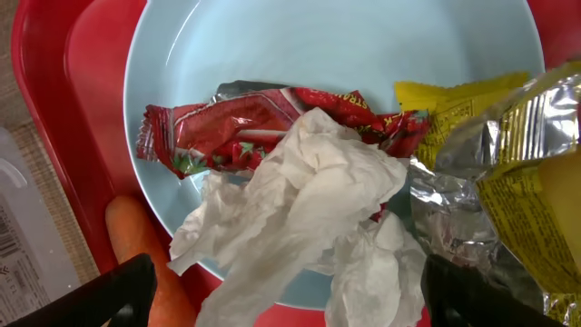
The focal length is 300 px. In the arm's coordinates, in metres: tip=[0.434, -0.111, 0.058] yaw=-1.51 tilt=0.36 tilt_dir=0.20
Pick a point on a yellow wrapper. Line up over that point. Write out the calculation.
Yellow wrapper: pixel (455, 104)
Going straight down, the gripper lands at: (288, 268)
Gap right in the image ≈ 0.070 m
Gap up in the image ≈ 0.058 m
Image right, in the arm's axes = (cos(yaw), sin(yaw)) = (cos(-1.51), sin(-1.51)) = (0.061, -0.998)
Image up, in the arm's axes = (-sin(yaw), cos(yaw)) = (0.998, 0.061)
Move = gap right * image right + gap up * image up = 0.070 * (0.061, -0.998) + 0.058 * (0.998, 0.061) = (0.062, -0.066) m
Target = tip + move = (0.434, -0.111) + (0.062, -0.066) = (0.496, -0.177) m
Distance to move = sqrt(0.062^2 + (-0.066)^2) = 0.091 m
Lined up before the move (within 0.02 m)? 0.091 >= 0.02, so no
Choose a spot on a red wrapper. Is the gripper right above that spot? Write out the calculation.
Red wrapper: pixel (219, 135)
Going straight down, the gripper lands at: (288, 268)
Gap right in the image ≈ -0.031 m
Gap up in the image ≈ 0.043 m
Image right, in the arm's axes = (cos(yaw), sin(yaw)) = (cos(-1.51), sin(-1.51)) = (0.061, -0.998)
Image up, in the arm's axes = (-sin(yaw), cos(yaw)) = (0.998, 0.061)
Move = gap right * image right + gap up * image up = -0.031 * (0.061, -0.998) + 0.043 * (0.998, 0.061) = (0.041, 0.034) m
Target = tip + move = (0.434, -0.111) + (0.041, 0.034) = (0.475, -0.077) m
Distance to move = sqrt(0.041^2 + 0.034^2) = 0.053 m
Lined up (within 0.02 m)? 0.053 >= 0.02, so no
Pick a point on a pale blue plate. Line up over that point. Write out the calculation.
Pale blue plate: pixel (338, 45)
Going straight down, the gripper lands at: (288, 268)
Gap right in the image ≈ 0.019 m
Gap up in the image ≈ 0.087 m
Image right, in the arm's axes = (cos(yaw), sin(yaw)) = (cos(-1.51), sin(-1.51)) = (0.061, -0.998)
Image up, in the arm's axes = (-sin(yaw), cos(yaw)) = (0.998, 0.061)
Move = gap right * image right + gap up * image up = 0.019 * (0.061, -0.998) + 0.087 * (0.998, 0.061) = (0.088, -0.014) m
Target = tip + move = (0.434, -0.111) + (0.088, -0.014) = (0.522, -0.125) m
Distance to move = sqrt(0.088^2 + (-0.014)^2) = 0.089 m
Lined up before the move (within 0.02 m)? 0.089 >= 0.02, so no
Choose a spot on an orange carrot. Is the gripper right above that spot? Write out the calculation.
Orange carrot: pixel (130, 227)
Going straight down, the gripper lands at: (288, 268)
Gap right in the image ≈ -0.080 m
Gap up in the image ≈ -0.003 m
Image right, in the arm's axes = (cos(yaw), sin(yaw)) = (cos(-1.51), sin(-1.51)) = (0.061, -0.998)
Image up, in the arm's axes = (-sin(yaw), cos(yaw)) = (0.998, 0.061)
Move = gap right * image right + gap up * image up = -0.080 * (0.061, -0.998) + (-0.003) * (0.998, 0.061) = (-0.008, 0.080) m
Target = tip + move = (0.434, -0.111) + (-0.008, 0.080) = (0.426, -0.031) m
Distance to move = sqrt((-0.008)^2 + 0.080^2) = 0.080 m
Lined up (within 0.02 m)? 0.080 >= 0.02, so no
